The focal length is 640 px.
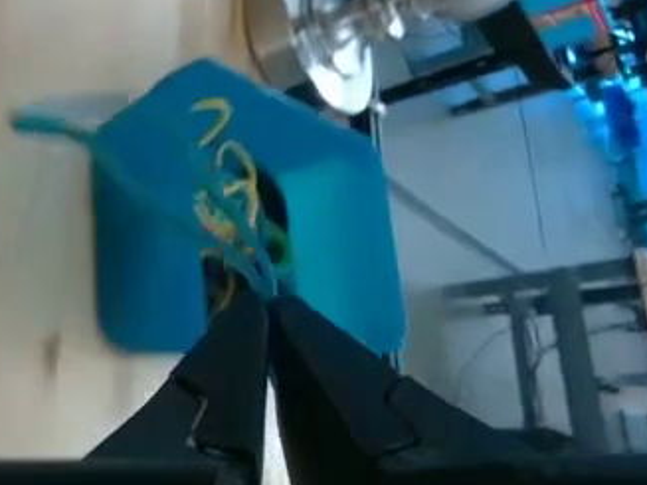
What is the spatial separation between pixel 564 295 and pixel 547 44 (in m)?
1.629

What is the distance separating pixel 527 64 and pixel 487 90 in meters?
2.160

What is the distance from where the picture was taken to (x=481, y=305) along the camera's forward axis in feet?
10.681

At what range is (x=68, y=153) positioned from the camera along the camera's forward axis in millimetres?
274

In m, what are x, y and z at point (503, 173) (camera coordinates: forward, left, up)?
(4.295, -1.111, 0.443)

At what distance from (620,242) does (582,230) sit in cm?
71.5

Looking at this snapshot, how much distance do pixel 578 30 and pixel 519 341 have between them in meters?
1.801

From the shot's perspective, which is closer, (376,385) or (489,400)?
(376,385)

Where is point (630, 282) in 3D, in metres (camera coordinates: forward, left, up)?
(2.809, -1.207, -0.154)

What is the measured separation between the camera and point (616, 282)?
284.0 cm

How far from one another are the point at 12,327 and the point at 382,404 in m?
0.207

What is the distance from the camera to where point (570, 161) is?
5153 mm

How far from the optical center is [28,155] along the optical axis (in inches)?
10.02

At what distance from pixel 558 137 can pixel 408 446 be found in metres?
5.336

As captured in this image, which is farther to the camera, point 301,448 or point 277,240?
point 277,240

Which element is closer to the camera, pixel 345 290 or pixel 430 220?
pixel 345 290

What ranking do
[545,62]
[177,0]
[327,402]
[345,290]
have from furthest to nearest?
[545,62], [345,290], [177,0], [327,402]

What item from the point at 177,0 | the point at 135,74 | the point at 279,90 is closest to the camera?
the point at 135,74

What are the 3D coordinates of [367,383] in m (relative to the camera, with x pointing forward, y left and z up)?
(0.076, -0.005, -0.016)

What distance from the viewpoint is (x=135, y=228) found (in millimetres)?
262

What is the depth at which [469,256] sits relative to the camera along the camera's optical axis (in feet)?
11.409

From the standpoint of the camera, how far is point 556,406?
9.734 ft

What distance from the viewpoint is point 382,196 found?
1.320 feet
